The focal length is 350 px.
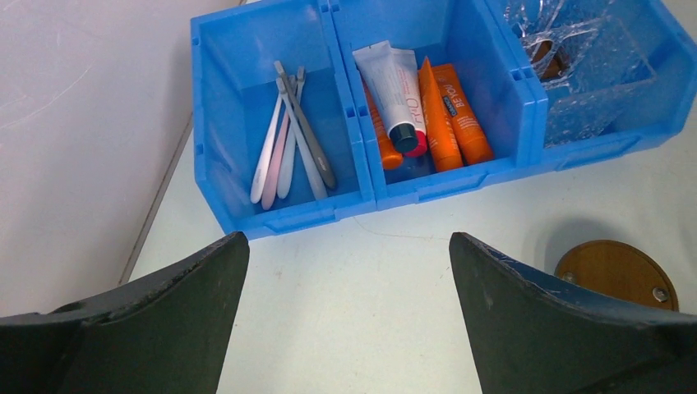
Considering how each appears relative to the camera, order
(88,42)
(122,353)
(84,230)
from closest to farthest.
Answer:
(122,353) → (88,42) → (84,230)

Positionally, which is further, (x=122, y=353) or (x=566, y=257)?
(x=566, y=257)

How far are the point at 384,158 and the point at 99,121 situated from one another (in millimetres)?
317

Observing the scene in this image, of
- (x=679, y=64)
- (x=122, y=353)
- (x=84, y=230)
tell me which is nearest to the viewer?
(x=122, y=353)

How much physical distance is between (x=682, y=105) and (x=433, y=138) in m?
0.226

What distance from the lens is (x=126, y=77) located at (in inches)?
16.22

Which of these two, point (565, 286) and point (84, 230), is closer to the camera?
point (565, 286)

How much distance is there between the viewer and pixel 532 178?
397 millimetres

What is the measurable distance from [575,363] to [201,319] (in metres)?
0.095

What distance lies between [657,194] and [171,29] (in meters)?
0.619

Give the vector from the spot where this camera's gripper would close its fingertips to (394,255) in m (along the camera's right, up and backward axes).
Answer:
(0.049, -0.044, -0.231)

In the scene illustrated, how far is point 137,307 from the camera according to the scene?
7.5 cm

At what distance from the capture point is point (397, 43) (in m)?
0.465

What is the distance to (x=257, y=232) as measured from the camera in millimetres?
359

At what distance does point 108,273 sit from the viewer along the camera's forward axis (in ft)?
1.413

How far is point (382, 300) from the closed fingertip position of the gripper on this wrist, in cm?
23.5

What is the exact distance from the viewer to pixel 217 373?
0.384 feet

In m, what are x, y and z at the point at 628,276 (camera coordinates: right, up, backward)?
(0.257, -0.073, -0.324)

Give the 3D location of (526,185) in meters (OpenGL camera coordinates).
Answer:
(0.197, 0.013, -0.395)

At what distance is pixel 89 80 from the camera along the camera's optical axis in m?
0.368

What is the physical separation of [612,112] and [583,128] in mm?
28

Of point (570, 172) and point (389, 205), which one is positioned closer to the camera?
point (389, 205)

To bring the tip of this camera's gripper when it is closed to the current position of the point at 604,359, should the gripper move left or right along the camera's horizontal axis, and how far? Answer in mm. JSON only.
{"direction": "right", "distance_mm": 44}

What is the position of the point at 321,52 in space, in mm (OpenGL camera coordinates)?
(-38, 189, -459)

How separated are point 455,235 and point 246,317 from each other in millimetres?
295

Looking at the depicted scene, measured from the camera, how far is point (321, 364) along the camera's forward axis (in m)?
0.347

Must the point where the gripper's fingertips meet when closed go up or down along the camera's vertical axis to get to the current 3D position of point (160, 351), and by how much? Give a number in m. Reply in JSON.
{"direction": "down", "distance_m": 0.017}
